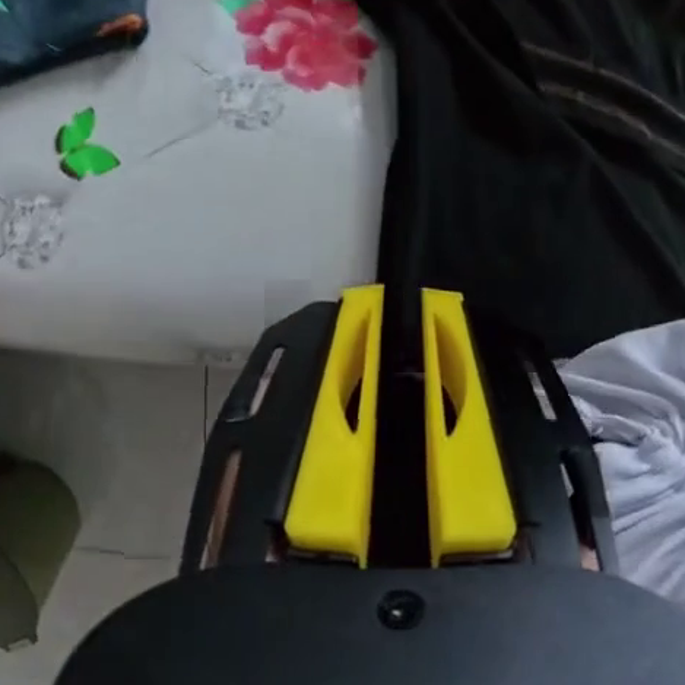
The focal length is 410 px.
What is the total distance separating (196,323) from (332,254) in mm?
77

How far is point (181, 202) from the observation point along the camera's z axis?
18.4 centimetres

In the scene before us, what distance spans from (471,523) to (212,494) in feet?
0.153

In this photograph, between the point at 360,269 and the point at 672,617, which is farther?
the point at 360,269

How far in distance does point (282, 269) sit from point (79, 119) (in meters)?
0.133

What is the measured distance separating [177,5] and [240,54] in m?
0.054

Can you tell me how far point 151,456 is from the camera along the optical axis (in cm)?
92.1

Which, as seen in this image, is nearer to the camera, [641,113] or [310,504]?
[310,504]

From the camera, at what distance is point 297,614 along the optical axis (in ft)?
0.169

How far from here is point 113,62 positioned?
0.169 meters

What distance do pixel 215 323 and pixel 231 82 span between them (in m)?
0.125

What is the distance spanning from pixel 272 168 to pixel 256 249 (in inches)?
1.63

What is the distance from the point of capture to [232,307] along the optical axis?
7.91 inches

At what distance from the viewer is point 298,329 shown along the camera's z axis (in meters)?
0.105

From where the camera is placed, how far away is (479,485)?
0.069m

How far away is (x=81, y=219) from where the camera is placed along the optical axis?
6.79 inches

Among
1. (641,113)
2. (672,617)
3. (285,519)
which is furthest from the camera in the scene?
(641,113)

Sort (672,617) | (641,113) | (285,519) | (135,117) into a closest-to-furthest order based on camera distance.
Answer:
(672,617)
(285,519)
(135,117)
(641,113)

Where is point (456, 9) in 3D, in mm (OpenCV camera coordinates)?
(68, -219, 207)

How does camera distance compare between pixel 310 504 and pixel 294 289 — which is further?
pixel 294 289

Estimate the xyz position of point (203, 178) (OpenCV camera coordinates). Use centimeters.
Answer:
(-7.0, -7.7, 18.5)

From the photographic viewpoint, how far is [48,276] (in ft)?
0.569

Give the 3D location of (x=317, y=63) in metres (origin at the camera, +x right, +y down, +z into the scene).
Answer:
(-0.019, -0.155, 0.198)
